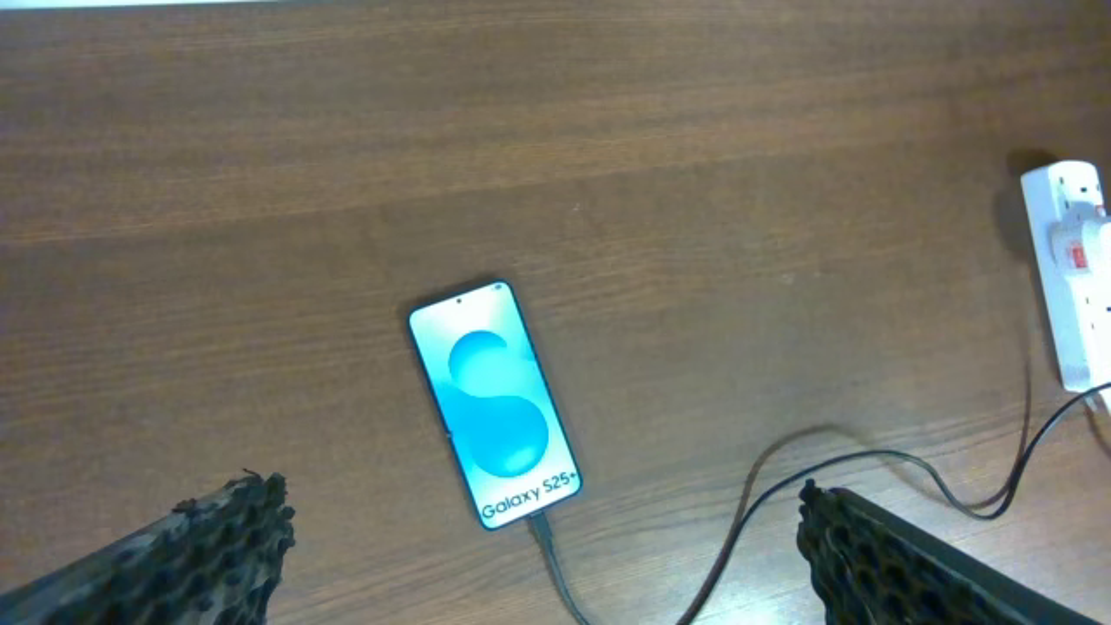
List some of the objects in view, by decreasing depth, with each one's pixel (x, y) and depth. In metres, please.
1. white power strip: [1064, 200], 0.499 m
2. smartphone with blue screen: [495, 403], 0.384 m

